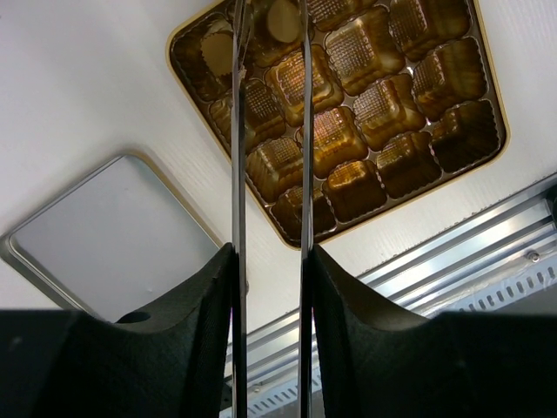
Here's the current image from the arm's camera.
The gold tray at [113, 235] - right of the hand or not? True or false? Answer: false
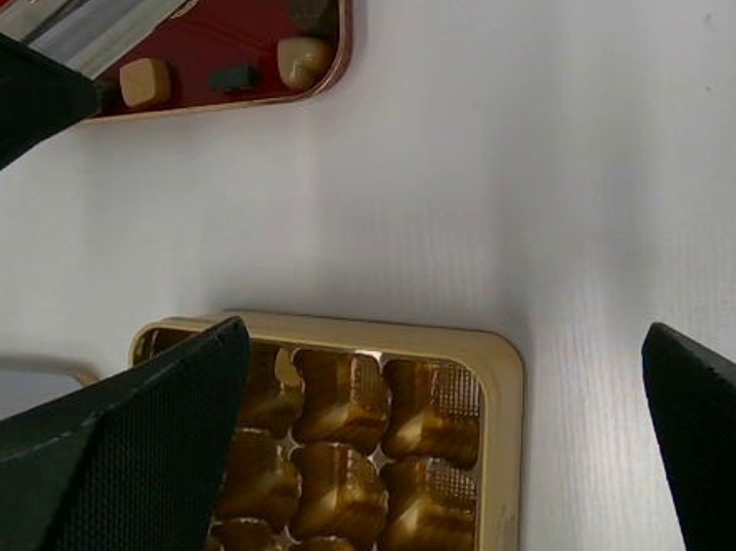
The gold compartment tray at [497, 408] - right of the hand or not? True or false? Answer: true
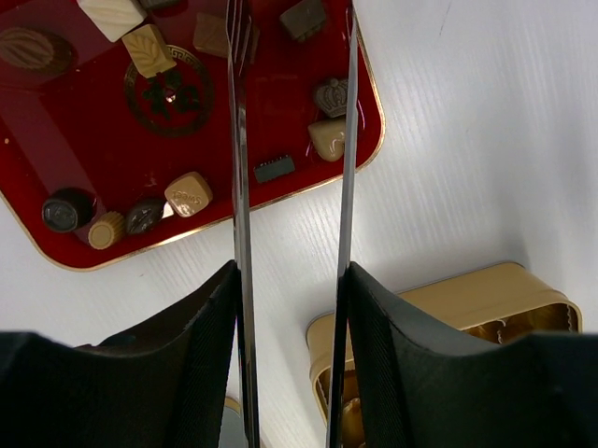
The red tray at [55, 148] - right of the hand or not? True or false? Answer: false
